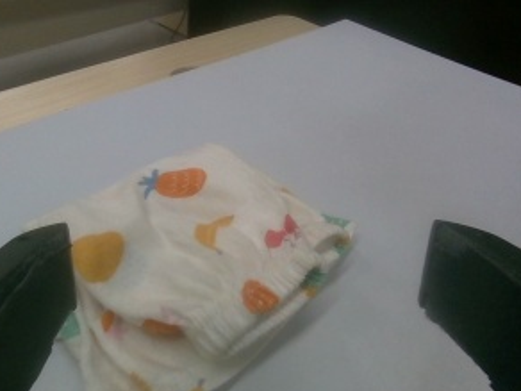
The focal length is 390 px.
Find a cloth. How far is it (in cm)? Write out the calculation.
Pixel: (207, 254)
Edges: (66, 339), (323, 215)
Size in the image = √((323 - 66)² + (339 - 215)²) = 285 px
True size ≈ 15.8 cm
Distance from the camera = focal length · true size / size in the image = 390 · 15.8 / 285 = 21.6 cm
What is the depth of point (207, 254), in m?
0.200
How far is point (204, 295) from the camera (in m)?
0.178
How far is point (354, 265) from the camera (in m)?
0.230
